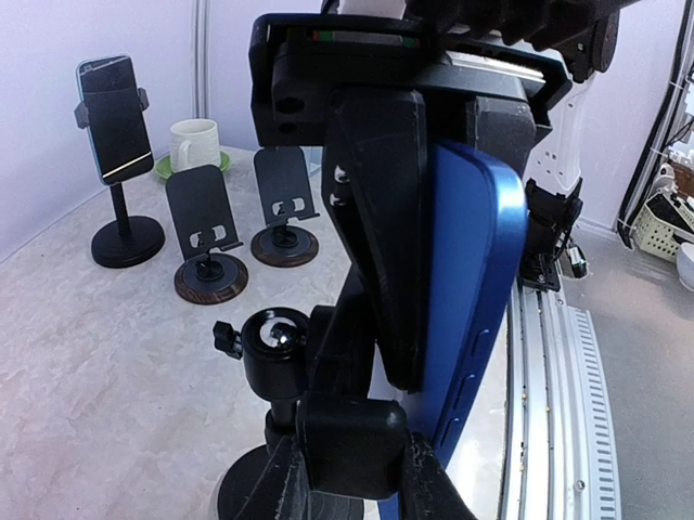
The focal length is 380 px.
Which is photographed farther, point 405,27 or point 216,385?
point 216,385

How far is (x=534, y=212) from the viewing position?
0.53 meters

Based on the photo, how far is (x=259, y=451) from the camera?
0.940ft

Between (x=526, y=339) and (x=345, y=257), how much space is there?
0.26m

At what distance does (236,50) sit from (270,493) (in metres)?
0.90

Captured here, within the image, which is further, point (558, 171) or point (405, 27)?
point (558, 171)

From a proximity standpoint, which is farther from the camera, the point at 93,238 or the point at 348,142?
the point at 93,238

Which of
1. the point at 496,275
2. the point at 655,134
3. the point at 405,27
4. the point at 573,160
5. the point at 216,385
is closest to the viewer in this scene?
the point at 496,275

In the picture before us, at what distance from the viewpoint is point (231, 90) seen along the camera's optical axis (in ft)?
2.68

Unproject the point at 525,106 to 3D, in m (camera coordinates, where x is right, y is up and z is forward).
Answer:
(0.045, 0.039, 0.085)

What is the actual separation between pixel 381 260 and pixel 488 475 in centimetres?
30.2

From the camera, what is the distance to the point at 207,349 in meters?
0.37

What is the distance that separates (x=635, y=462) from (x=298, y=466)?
419 mm

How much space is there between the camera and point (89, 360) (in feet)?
1.08

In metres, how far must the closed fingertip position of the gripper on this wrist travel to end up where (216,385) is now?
0.28

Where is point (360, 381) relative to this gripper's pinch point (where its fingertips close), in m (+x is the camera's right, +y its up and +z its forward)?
(0.002, 0.018, 0.006)

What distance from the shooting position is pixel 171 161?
0.65 metres

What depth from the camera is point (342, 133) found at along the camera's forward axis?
0.269ft

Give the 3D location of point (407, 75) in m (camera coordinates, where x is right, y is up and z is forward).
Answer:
(0.014, 0.044, 0.082)

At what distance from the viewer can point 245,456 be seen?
27.7 centimetres

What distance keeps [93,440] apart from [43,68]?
548 mm

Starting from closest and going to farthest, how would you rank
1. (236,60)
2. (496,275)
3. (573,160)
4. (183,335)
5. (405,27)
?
(496,275) < (405,27) < (183,335) < (573,160) < (236,60)

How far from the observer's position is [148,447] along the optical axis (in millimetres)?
272

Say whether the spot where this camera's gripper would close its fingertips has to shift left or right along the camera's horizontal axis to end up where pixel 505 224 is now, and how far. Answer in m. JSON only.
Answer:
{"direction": "right", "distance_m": 0.024}

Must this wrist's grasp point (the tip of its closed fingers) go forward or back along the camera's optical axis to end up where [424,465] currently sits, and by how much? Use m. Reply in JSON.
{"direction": "back", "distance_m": 0.023}

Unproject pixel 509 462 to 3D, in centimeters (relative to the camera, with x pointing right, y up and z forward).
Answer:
(14.8, -18.5, 29.8)

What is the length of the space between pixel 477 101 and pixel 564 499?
0.35m
